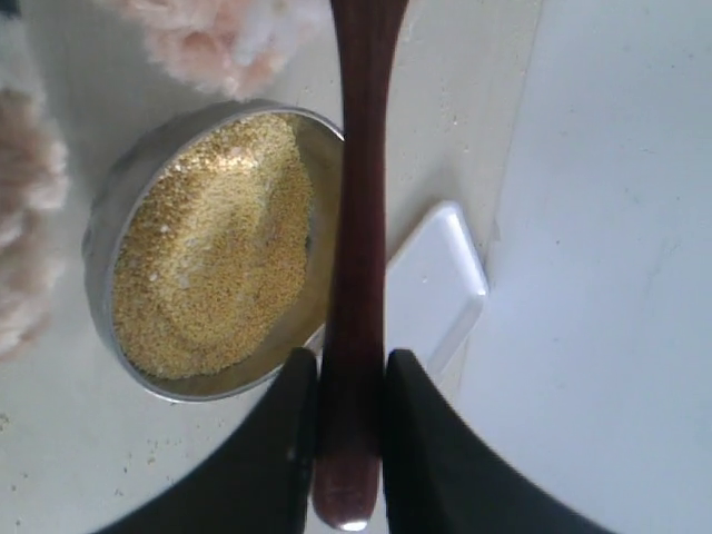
Gripper pointing at the steel bowl at pixel (137, 171) with under 4 cm of offset from its axis? Return JSON.
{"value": false}
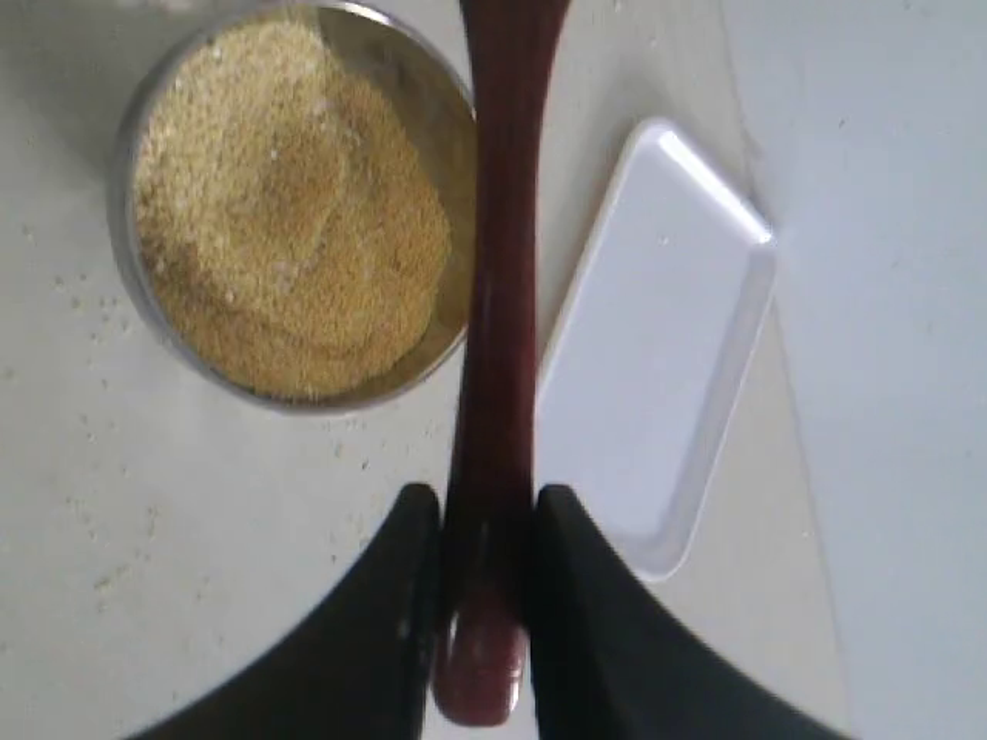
Gripper pointing at the spoon at pixel (512, 34) with under 5 cm of offset from its axis? Return JSON.
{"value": false}
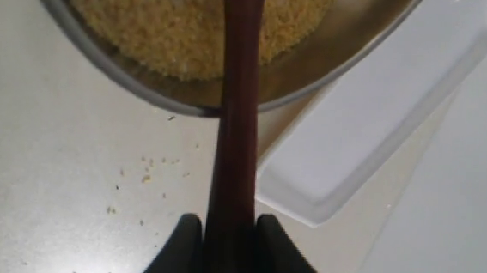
Gripper pointing at the white tray at pixel (353, 127) with under 5 cm of offset from its axis? Return JSON.
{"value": false}
